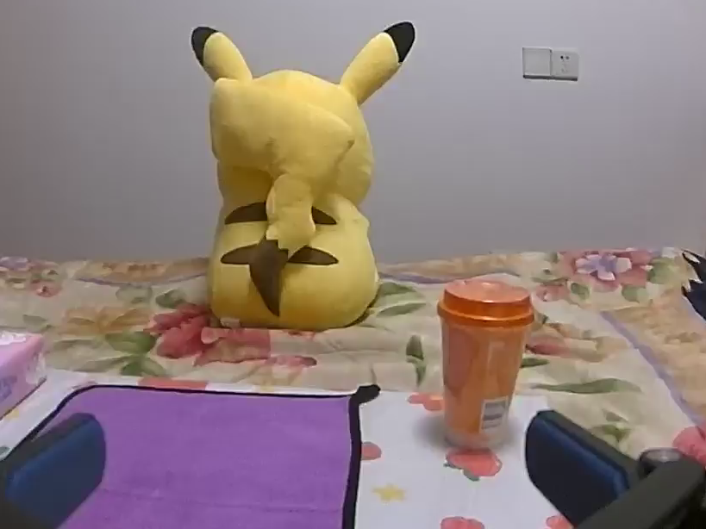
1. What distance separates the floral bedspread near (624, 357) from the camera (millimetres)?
719 mm.
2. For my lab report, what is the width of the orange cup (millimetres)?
64 mm.
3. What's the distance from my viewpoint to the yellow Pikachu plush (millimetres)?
785 mm.
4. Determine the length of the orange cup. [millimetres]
143 mm.
